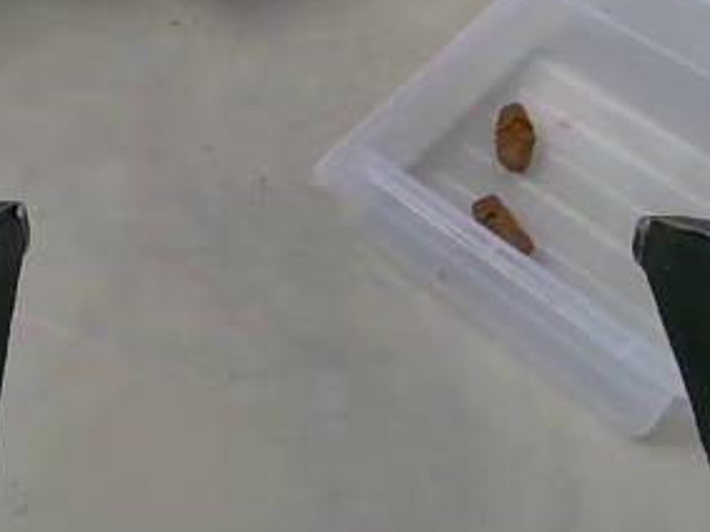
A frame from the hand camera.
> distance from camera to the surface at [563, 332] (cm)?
26 centimeters
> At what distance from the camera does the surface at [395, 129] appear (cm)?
28 centimeters
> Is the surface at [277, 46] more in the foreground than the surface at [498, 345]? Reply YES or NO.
NO
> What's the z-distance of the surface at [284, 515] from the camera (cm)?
24 centimeters
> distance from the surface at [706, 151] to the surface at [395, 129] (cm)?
9 centimeters
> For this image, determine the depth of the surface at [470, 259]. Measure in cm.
26 centimeters
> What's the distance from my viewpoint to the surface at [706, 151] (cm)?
29 centimeters
